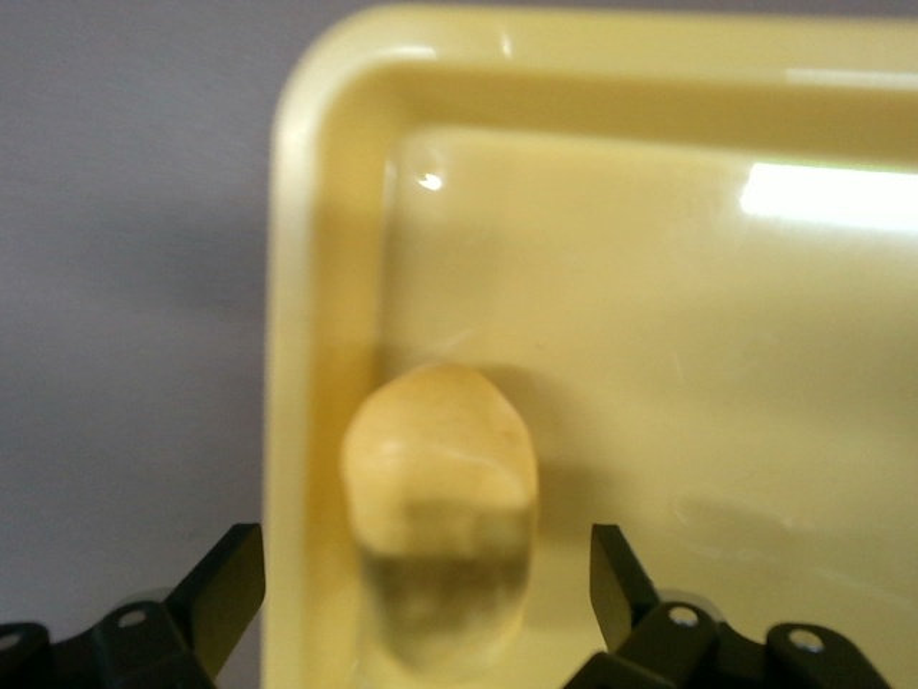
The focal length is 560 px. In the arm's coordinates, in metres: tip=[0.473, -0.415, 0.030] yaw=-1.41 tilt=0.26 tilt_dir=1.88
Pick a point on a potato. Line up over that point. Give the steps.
Potato: at (442, 494)
Going straight down, the gripper lands at: (436, 549)
Gap right in the picture ~ 0.003 m
Gap up in the picture ~ 0.019 m
Picture right, in the arm's axes = (cos(yaw), sin(yaw)) = (cos(-1.41), sin(-1.41)) = (0.160, -0.987)
Picture up, in the arm's axes = (-sin(yaw), cos(yaw)) = (0.987, 0.160)
Move = gap right * picture right + gap up * picture up = 0.003 * (0.160, -0.987) + 0.019 * (0.987, 0.160) = (0.019, 0.000) m
Goal = tip + move = (0.473, -0.415) + (0.019, 0.000) = (0.492, -0.415) m
Distance to move = sqrt(0.019**2 + 0.000**2) = 0.019 m
Lined up before moving (within 0.02 m)? 0.019 < 0.02, so yes
